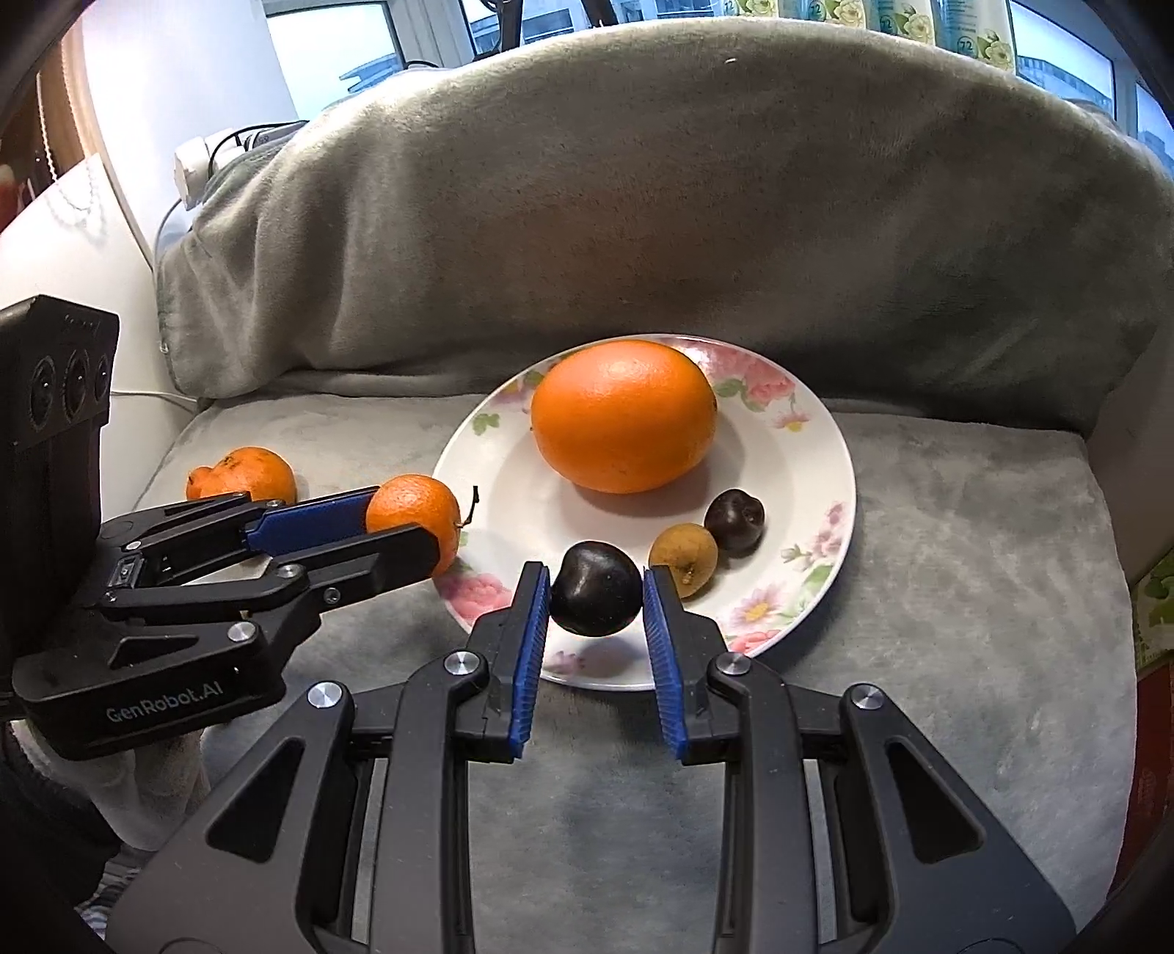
Would pulling the grey cushion at pixel <963, 518> to the left bring it closer to the centre of the photo?
=> Yes
Would a small pan to the left move the flowered plate at pixel <780, 445> closer to the edge of the picture?
=> Yes
Suppose the image is cut down the middle and the two halves trade places. Would the part of the grey cushion at pixel <963, 518> then sit in the left-hand half?
=> Yes
